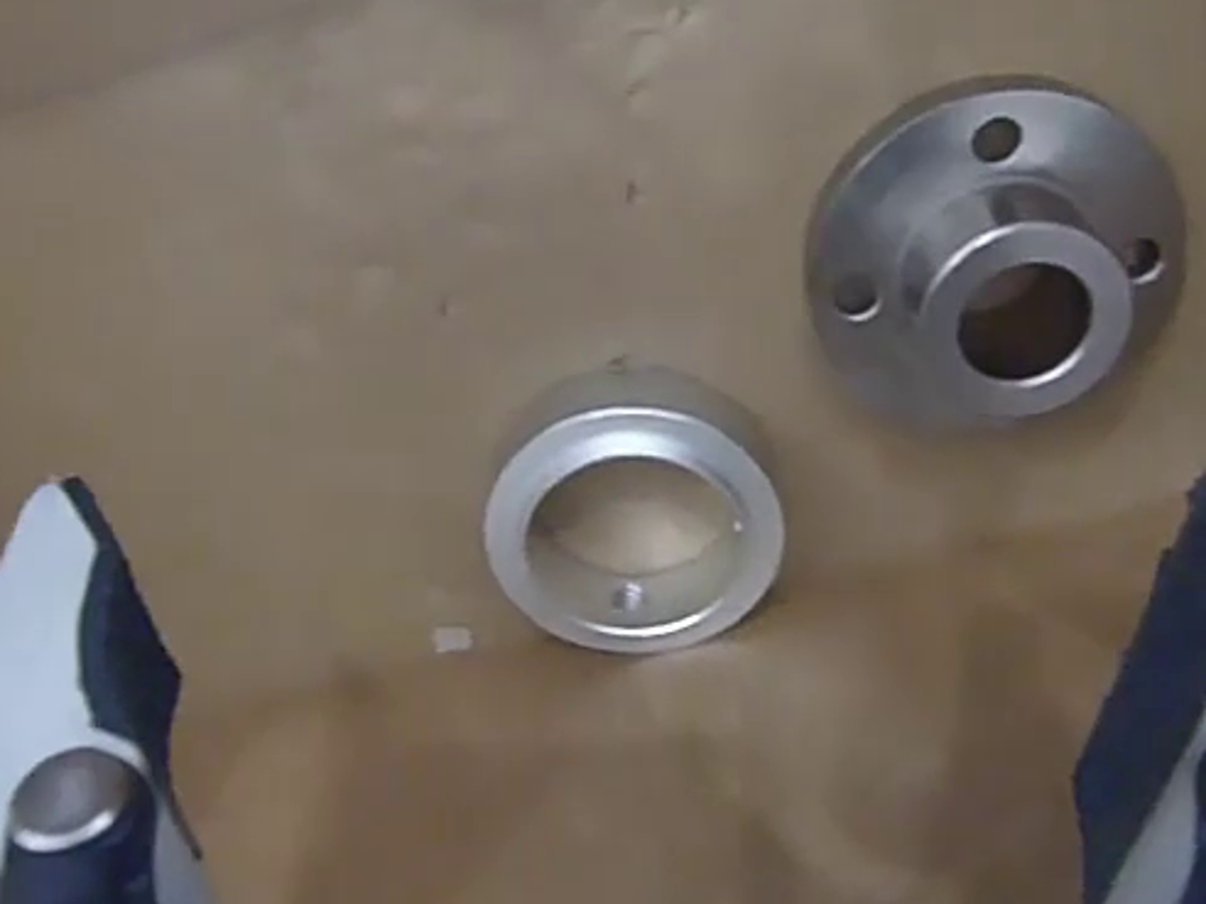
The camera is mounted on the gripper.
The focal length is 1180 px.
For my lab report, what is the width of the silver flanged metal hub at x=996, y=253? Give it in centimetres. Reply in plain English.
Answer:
The true width of the silver flanged metal hub at x=996, y=253 is 5.6 cm.
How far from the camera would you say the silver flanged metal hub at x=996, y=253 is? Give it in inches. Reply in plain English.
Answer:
From the viewpoint of this photo, the silver flanged metal hub at x=996, y=253 is 6.3 in away.
